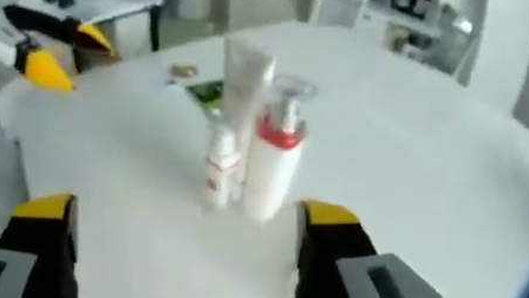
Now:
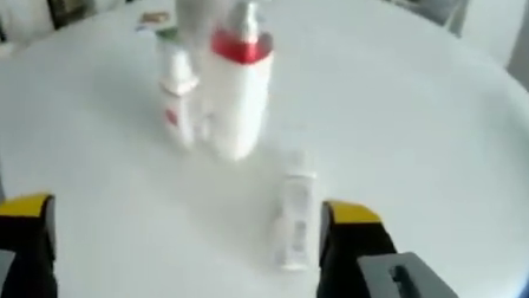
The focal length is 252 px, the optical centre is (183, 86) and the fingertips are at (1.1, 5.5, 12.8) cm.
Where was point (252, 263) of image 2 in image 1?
out of view
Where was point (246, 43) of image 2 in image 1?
[287, 132]
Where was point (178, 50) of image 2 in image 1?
[226, 131]
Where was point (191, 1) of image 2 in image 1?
[239, 86]
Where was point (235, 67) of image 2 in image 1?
[275, 151]
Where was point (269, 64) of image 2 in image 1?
[302, 146]
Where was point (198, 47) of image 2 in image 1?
[242, 127]
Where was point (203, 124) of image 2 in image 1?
[236, 189]
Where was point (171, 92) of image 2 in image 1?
[215, 165]
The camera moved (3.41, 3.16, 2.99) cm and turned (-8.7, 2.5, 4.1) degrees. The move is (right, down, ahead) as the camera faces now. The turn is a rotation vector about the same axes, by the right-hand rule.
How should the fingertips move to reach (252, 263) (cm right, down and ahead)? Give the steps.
Match in image 1: out of view, so can't triangulate
Estimated depth ≈ 15.7 cm
Right of the camera ≈ 5.4 cm
Down from the camera ≈ 13.9 cm
From the fingertips = (right, down, depth) − fingertips = (5.4, 13.9, 15.7) − (1.1, 5.5, 12.8) = (4.3, 8.4, 2.9) cm
Between the fingers? no
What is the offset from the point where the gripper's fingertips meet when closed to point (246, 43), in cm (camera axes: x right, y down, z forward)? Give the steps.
Match in image 1: (287, 132)
Lens distortion: too large to triangulate
Estimated depth ≈ 16.7 cm
Right of the camera = (x − centre x) × depth ÷ focal length = (246 − 183) × 16.7 ÷ 252 = 4.2 cm
Down from the camera = (y − centre y) × depth ÷ focal length = (43 − 86) × 16.7 ÷ 252 = -2.8 cm
From the fingertips = (right, down, depth) − fingertips = (4.2, -2.8, 16.7) − (1.1, 5.5, 12.8) = (3.1, -8.3, 3.9) cm
Between the fingers? no
